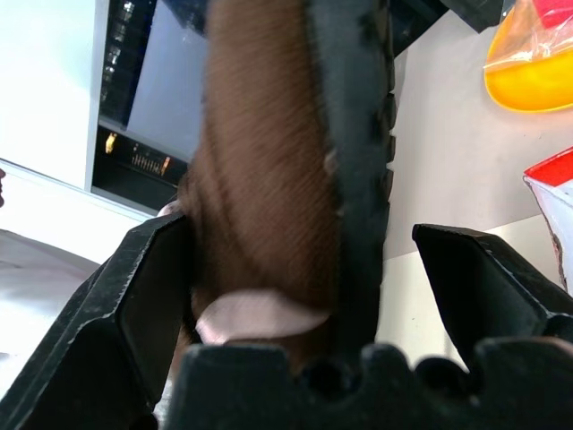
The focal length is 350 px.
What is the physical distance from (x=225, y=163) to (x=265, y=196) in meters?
0.013

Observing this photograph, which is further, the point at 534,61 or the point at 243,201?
the point at 534,61

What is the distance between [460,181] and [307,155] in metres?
0.346

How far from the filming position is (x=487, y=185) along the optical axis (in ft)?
1.093

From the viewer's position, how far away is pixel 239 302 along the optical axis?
3.24 inches

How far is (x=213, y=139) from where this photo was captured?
3.20 inches

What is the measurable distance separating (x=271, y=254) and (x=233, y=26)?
50 mm

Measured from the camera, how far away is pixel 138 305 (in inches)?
2.42

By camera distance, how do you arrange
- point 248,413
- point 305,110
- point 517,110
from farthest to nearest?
point 517,110, point 305,110, point 248,413

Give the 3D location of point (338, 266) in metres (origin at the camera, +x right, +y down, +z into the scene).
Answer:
(0.012, 0.011, 0.076)

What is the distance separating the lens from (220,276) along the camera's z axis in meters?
0.086

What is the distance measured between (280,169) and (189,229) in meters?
0.030

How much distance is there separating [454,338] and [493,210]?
0.280 m

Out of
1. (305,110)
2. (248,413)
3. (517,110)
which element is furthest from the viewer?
(517,110)

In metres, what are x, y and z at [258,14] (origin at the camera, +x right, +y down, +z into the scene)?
(-0.005, -0.042, 0.073)

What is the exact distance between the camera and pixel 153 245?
0.231 feet

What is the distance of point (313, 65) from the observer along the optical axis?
0.235ft

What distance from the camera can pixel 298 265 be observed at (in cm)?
7.5

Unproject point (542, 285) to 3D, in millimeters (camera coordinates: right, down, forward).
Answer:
(47, 13, 62)

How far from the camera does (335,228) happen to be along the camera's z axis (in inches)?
2.89

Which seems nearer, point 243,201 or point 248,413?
point 248,413

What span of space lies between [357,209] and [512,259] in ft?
0.103
